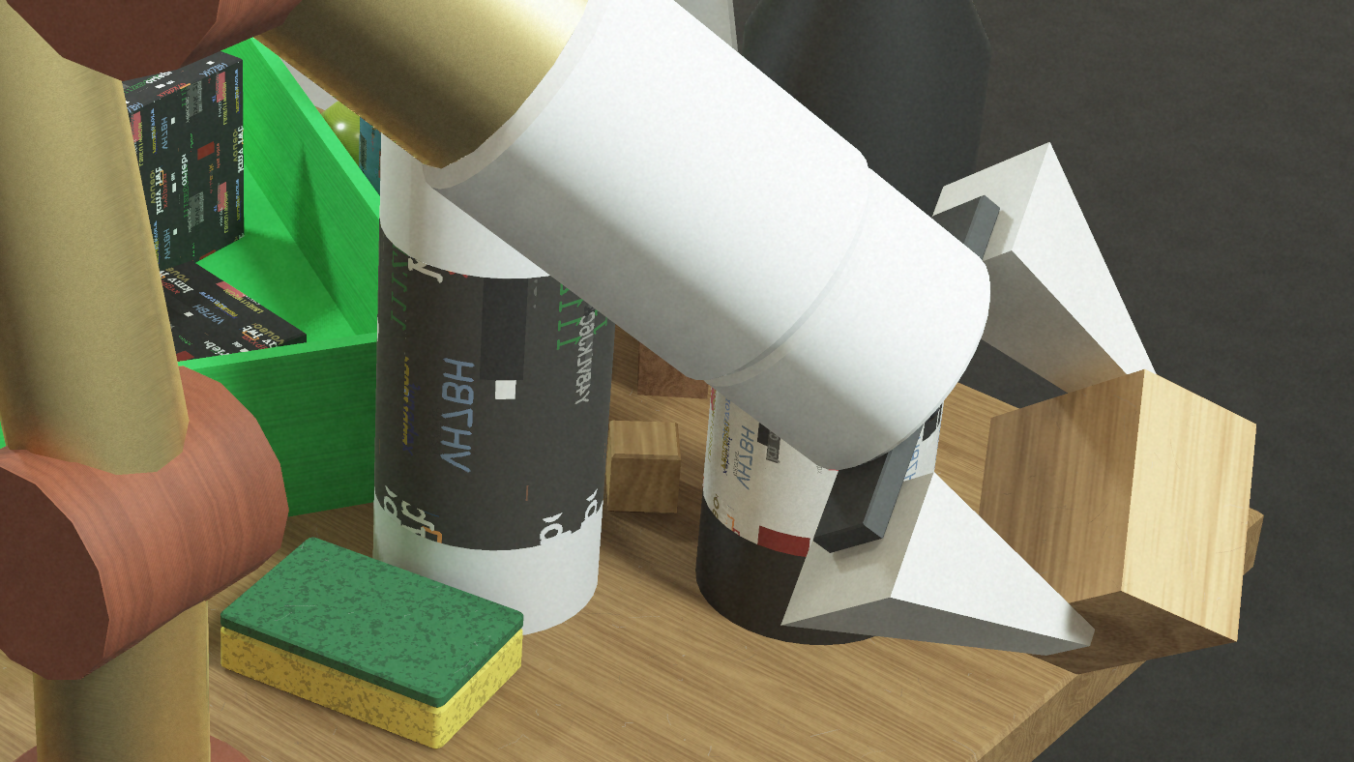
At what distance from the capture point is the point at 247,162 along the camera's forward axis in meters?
1.387

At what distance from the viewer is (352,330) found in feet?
4.135

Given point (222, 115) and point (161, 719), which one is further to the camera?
point (222, 115)

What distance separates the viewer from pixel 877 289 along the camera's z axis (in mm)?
583

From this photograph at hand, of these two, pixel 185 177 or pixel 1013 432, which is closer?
pixel 1013 432

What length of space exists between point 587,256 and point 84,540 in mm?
300

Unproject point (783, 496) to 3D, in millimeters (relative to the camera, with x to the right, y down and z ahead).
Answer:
(40, 43, 1054)

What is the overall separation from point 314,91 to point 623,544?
1.424 metres

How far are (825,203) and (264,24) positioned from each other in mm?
120

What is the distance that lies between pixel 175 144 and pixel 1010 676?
0.450 metres

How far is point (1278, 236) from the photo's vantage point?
3403 millimetres

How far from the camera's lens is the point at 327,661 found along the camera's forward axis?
1017mm

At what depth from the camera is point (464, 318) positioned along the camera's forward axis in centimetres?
100.5

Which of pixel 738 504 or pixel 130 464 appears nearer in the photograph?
pixel 130 464

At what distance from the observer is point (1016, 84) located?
3.729 m

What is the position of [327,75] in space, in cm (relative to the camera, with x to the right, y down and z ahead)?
(-6.8, -5.9, 55.3)

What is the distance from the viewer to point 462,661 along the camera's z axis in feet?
3.340

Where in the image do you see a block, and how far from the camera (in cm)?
[643, 467], 114.3 cm
